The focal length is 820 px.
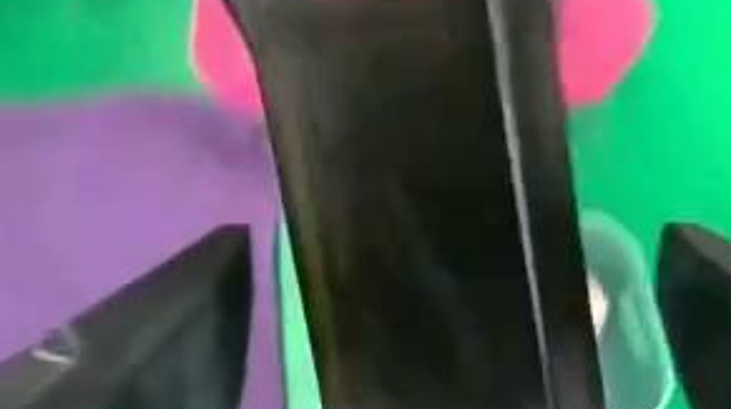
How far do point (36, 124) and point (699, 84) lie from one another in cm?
40.8

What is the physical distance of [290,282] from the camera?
0.452 meters

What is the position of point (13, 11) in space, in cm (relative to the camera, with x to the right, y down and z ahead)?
(-23.9, -13.2, 55.4)

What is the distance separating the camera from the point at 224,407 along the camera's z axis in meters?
0.092

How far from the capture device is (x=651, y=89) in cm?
49.5

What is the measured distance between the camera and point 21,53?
538 millimetres

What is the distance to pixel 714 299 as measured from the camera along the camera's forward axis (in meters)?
0.095

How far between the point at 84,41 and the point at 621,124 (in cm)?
35.0

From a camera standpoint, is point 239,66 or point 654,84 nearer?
point 239,66

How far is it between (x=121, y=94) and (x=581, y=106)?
28.1 cm

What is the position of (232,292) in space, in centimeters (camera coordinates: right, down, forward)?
(-1.4, 0.9, 9.1)

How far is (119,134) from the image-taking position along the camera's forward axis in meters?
0.490

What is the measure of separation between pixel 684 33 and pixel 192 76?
31.9 centimetres

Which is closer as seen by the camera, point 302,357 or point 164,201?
point 302,357

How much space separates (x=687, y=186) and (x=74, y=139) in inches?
14.24

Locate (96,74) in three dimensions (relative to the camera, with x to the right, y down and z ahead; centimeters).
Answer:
(-17.3, -8.5, 52.6)

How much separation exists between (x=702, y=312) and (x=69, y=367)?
7.2 centimetres

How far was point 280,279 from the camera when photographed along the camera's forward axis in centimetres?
45.3

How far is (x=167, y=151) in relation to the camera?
485 mm

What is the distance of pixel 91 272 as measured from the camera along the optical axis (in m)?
0.460
